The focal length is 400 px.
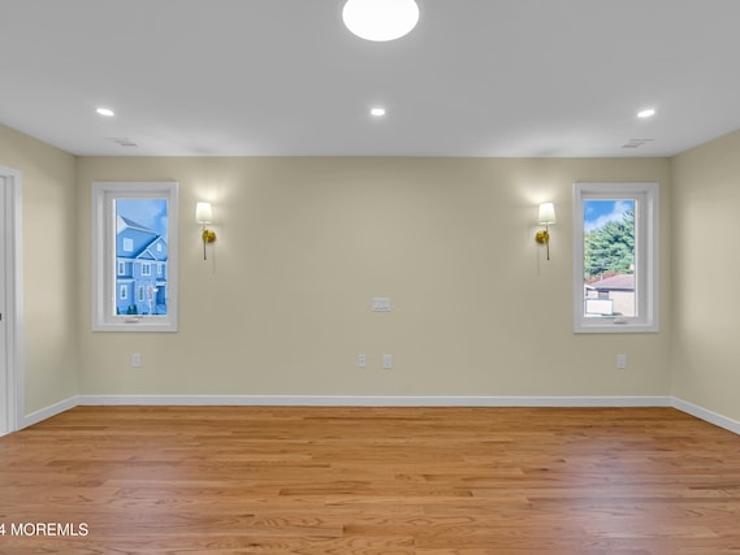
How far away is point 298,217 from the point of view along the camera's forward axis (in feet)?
13.2

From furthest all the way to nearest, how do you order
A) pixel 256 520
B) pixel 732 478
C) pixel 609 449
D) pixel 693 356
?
1. pixel 693 356
2. pixel 609 449
3. pixel 732 478
4. pixel 256 520

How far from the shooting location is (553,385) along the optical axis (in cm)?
397

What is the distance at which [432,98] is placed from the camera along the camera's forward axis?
2710 mm

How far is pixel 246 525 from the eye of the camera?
204 cm

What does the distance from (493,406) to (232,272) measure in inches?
115

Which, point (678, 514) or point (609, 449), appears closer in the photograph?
point (678, 514)

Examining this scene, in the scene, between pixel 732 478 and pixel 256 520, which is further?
pixel 732 478

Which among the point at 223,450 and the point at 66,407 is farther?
the point at 66,407

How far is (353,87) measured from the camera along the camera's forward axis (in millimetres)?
2582

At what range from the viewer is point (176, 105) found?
2853mm

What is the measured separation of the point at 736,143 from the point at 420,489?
374cm

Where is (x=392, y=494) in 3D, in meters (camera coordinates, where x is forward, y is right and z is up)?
(2.33, 0.13, -1.27)

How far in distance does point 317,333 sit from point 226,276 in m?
1.08

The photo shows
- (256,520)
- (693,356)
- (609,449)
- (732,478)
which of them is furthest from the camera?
(693,356)

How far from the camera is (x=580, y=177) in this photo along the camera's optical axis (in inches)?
157

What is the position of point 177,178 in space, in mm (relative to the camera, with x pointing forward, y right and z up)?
(4031, -1930, 991)

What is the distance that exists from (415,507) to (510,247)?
2651 mm

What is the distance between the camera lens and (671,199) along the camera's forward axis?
156 inches

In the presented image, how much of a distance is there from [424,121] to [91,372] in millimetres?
3984

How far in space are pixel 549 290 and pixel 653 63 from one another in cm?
221

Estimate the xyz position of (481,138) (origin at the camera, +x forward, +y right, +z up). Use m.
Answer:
(3.46, 0.97, 1.21)

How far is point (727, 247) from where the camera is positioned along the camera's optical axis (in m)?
3.37
